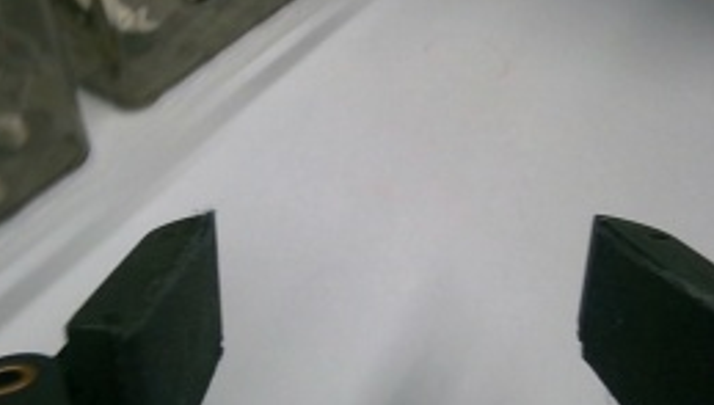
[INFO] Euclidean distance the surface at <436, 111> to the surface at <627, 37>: 13.3 cm
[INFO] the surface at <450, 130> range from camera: 25.2 cm
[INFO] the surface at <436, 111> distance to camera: 26.0 cm
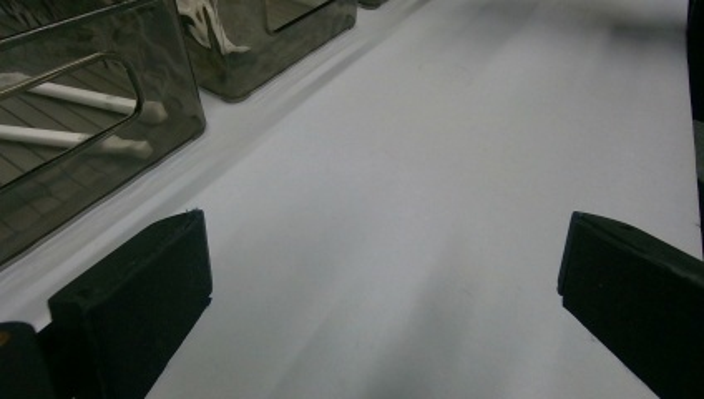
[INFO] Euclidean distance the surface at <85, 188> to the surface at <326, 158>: 11.5 cm
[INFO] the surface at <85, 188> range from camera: 16.1 cm
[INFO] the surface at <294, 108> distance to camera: 22.9 cm
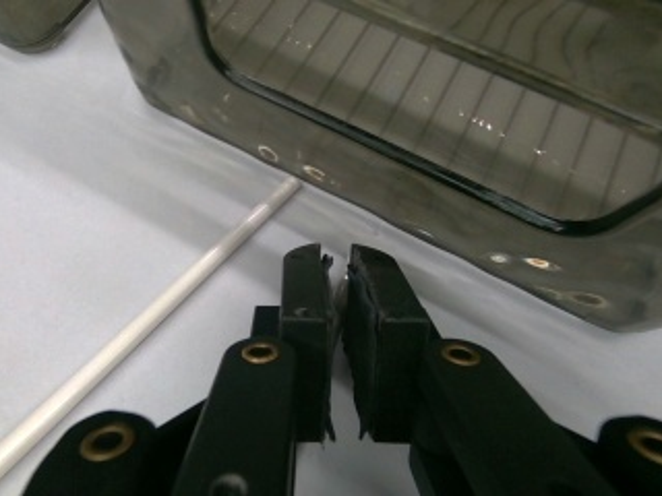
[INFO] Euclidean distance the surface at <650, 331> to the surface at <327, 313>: 9.1 cm
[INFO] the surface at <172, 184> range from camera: 11.9 cm
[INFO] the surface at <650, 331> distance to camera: 11.7 cm
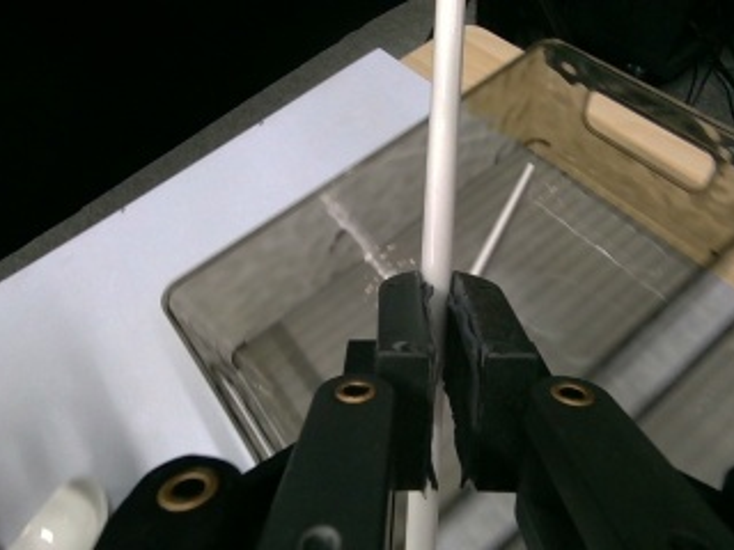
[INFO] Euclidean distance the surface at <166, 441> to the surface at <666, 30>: 130.6 cm
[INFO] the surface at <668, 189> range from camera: 27.9 cm
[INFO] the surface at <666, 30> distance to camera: 109.6 cm
